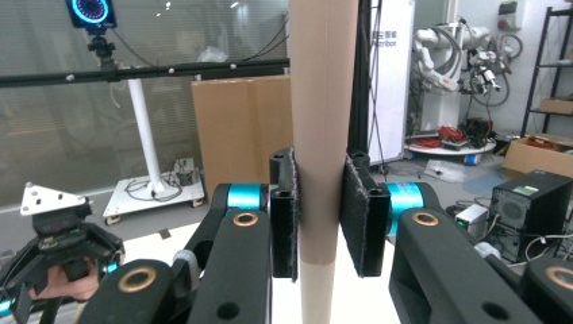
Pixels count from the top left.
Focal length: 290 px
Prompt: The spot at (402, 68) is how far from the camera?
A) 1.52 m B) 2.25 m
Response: B

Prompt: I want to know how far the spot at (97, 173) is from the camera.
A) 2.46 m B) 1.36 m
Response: A

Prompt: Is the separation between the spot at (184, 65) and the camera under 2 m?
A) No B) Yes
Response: B

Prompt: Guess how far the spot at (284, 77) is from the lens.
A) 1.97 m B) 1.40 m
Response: A

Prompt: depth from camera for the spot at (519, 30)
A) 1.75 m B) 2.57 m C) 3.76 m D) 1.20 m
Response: B

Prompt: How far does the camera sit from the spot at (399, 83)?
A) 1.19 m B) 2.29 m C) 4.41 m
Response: B

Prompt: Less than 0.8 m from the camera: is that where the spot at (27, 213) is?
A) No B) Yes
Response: B

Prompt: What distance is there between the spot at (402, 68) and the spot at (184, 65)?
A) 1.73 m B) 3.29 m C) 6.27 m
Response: A

